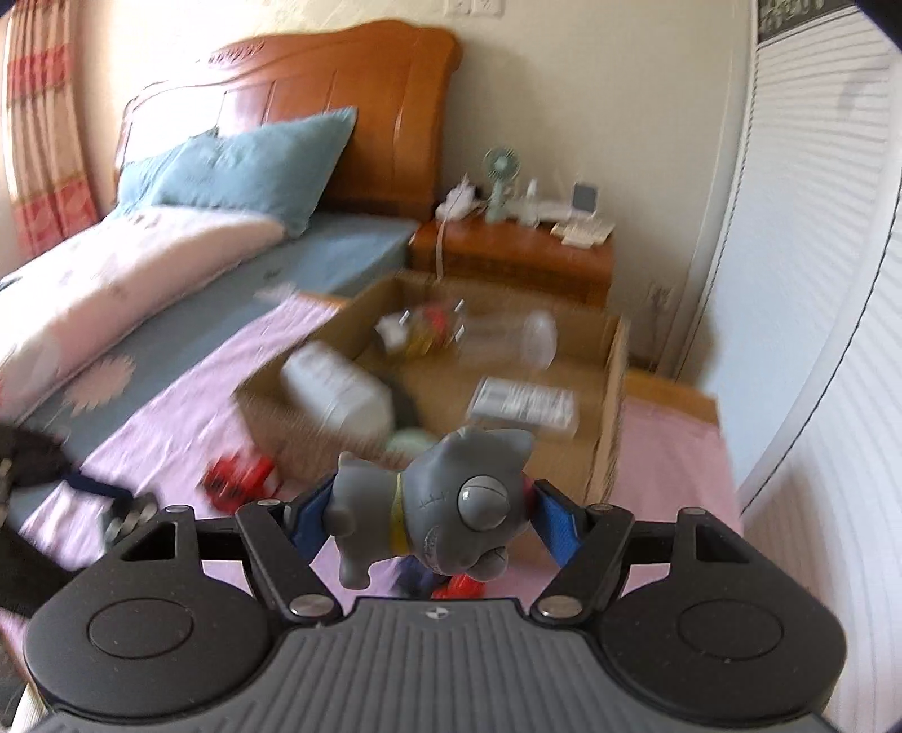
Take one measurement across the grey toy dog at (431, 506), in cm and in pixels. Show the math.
True span ≈ 5.6 cm
Edge pixels: (324, 514), (526, 500)
Apparent span = √((526 − 324)² + (514 − 500)²) = 202 px
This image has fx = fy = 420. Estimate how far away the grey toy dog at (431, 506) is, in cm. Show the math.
Distance = focal length × true span / apparent span = 420 × 5.6 / 202 = 11.6 cm
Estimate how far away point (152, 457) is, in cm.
31.2
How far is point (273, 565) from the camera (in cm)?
6.6
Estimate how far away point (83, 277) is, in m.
0.58
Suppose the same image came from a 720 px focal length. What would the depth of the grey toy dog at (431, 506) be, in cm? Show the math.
Distance = focal length × true span / apparent span = 720 × 5.6 / 202 = 20.0 cm
